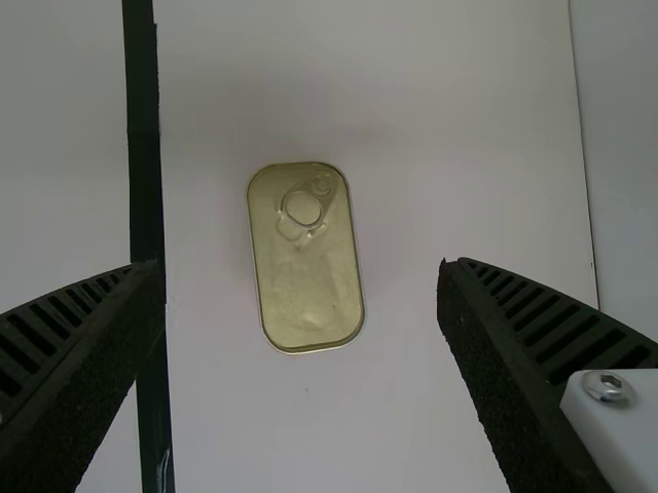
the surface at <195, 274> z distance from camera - 24.9 centimeters
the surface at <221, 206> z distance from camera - 25.4 centimeters
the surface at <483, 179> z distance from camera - 28.5 centimeters
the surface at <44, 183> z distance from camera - 23.9 centimeters
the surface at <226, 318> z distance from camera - 25.0 centimeters
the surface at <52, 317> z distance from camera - 8.3 centimeters
